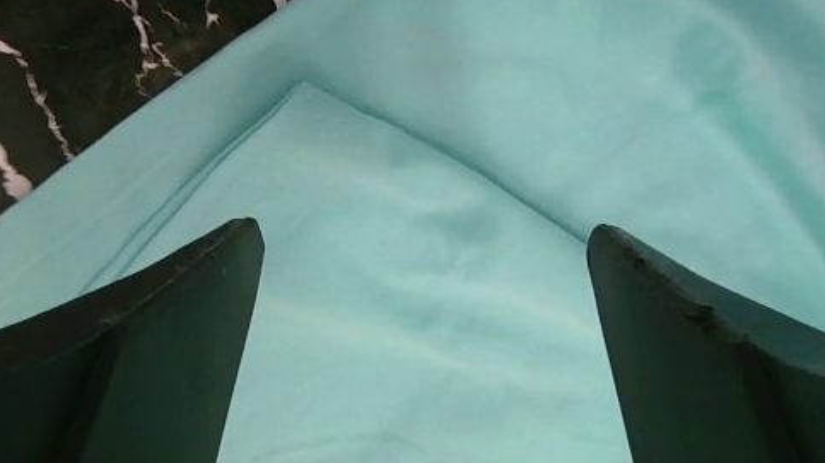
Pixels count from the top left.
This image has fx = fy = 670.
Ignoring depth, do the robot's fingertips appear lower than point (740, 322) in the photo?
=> No
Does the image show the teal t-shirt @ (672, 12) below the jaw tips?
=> No
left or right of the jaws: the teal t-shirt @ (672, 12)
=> Right
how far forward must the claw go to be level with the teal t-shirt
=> 115 millimetres
